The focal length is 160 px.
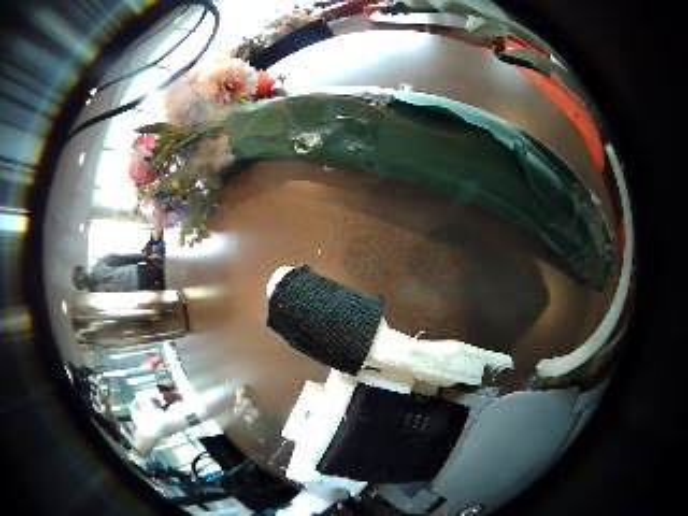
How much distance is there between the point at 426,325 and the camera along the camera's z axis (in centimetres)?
6.8

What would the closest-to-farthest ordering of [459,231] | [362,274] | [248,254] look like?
[459,231] → [362,274] → [248,254]

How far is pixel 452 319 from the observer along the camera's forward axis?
0.207 ft

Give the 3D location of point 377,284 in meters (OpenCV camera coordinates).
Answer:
(0.019, 0.016, 0.080)

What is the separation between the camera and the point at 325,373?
91mm

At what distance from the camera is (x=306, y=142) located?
0.07m

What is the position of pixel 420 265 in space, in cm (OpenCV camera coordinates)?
(3.8, 0.5, 7.1)

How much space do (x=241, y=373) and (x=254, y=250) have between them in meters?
0.14

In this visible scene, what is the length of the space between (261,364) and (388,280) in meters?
0.14

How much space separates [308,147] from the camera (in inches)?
2.92

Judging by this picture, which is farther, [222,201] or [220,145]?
[222,201]

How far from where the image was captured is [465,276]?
0.202ft

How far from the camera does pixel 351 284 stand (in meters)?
0.09

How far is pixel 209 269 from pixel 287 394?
0.17m

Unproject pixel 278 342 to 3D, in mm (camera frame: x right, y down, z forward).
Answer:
(-46, 68, 110)

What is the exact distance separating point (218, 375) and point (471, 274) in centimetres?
32.0

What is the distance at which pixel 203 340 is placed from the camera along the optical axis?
7.41 inches

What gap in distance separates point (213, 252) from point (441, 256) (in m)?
0.22

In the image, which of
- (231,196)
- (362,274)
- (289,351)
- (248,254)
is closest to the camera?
(362,274)

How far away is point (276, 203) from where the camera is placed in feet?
0.38

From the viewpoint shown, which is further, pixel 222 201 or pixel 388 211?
pixel 222 201

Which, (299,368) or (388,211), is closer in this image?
(388,211)

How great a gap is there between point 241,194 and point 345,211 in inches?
4.59
